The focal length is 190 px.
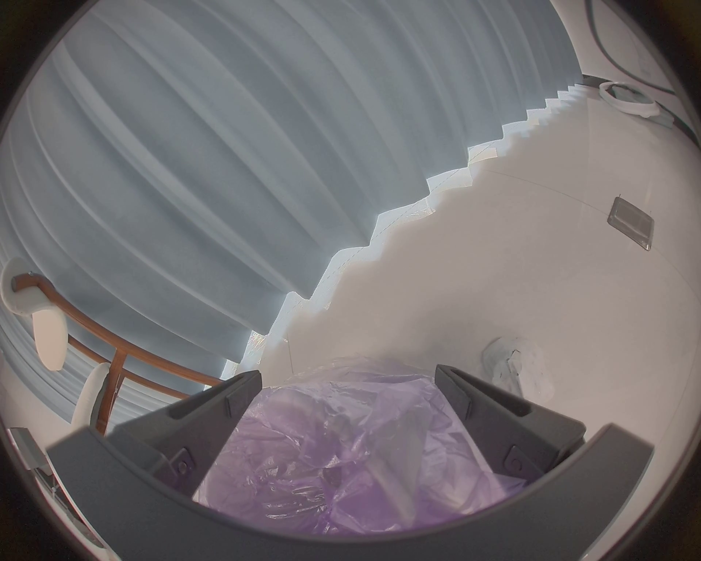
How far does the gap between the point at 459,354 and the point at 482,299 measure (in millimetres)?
106

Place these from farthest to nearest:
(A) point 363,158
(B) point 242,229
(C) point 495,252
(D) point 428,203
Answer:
(D) point 428,203 > (A) point 363,158 > (B) point 242,229 > (C) point 495,252

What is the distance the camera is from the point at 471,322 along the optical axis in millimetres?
288

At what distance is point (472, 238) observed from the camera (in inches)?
14.64

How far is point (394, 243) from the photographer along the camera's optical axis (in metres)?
0.513

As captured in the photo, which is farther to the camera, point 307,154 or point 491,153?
point 491,153

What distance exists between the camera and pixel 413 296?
388 millimetres

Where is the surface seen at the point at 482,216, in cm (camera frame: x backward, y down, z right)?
(-38.5, -15.6, 31.8)

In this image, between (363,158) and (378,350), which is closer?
(378,350)

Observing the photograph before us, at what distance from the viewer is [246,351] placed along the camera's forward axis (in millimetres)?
603

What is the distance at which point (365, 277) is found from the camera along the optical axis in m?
0.506

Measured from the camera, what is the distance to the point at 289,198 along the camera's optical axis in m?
0.446

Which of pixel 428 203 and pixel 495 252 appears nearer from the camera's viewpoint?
pixel 495 252

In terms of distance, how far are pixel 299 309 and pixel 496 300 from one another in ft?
1.757

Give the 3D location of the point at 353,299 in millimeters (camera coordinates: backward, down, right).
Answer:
(-487, 47, 8)

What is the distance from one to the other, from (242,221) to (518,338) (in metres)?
0.572

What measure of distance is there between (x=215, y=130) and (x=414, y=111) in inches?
19.07

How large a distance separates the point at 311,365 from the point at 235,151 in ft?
1.785

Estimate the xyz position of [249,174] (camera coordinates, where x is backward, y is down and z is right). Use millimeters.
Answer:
(-380, -253, -237)

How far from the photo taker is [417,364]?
30.6 centimetres

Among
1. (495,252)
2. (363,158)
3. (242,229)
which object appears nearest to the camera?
(495,252)

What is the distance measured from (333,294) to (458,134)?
0.595m

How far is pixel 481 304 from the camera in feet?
0.962
